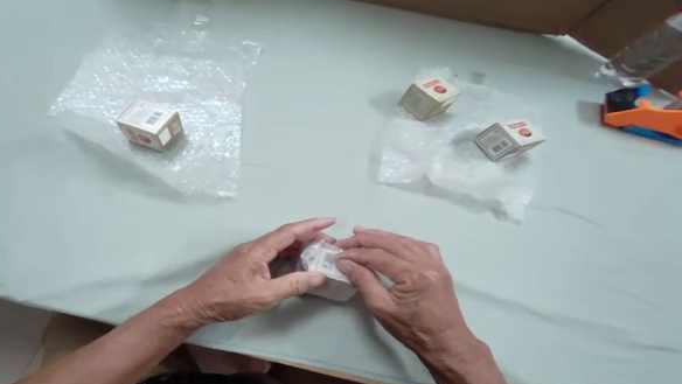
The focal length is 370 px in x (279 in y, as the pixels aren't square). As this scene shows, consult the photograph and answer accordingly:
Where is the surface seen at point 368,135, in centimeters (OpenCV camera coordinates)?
(2.8, -9.0, 47.5)

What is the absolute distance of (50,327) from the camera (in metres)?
0.38

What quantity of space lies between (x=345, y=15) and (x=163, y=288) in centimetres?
57.8

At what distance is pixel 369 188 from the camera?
0.43 m

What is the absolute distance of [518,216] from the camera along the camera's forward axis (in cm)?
46.0

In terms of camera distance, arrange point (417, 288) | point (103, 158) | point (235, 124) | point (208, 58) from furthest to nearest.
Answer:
1. point (208, 58)
2. point (235, 124)
3. point (103, 158)
4. point (417, 288)

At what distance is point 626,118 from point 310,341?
0.58m

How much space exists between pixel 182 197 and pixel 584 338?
17.63 inches

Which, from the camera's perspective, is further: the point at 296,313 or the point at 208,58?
the point at 208,58

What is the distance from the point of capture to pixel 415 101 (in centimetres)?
50.0

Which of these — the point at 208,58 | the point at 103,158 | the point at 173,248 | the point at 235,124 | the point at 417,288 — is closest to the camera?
the point at 417,288

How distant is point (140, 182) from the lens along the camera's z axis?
352mm

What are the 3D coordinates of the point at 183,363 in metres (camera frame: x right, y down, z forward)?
(-0.202, 0.292, 0.422)

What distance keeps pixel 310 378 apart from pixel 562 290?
1.017ft

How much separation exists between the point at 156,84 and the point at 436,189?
373mm

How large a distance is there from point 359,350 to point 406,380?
0.171 ft

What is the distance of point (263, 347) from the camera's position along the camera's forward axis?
30.8 cm

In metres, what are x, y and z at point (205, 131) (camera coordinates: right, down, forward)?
(-0.157, -0.093, 0.412)

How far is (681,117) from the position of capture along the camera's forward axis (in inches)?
23.33

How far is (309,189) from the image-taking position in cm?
40.9

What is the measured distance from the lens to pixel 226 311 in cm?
25.9

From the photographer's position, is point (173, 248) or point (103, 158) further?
point (103, 158)

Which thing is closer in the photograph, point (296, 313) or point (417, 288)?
point (417, 288)
